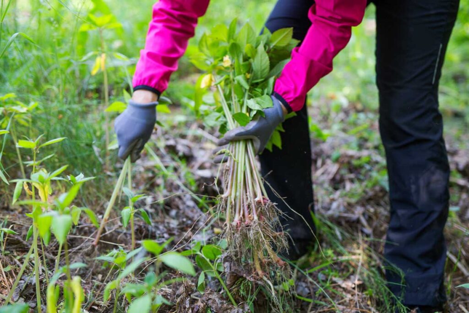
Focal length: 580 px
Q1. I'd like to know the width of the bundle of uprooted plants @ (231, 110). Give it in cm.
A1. 17.7 cm.

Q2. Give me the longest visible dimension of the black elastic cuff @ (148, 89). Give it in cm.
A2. 7.0 cm.

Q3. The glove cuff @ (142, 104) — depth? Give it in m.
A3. 1.478 m.

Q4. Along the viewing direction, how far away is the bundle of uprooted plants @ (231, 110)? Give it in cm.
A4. 149.3 cm.

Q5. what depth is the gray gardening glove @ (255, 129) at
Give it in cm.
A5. 139.3 cm.

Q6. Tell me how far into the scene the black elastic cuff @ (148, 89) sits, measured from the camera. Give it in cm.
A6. 148.5 cm.

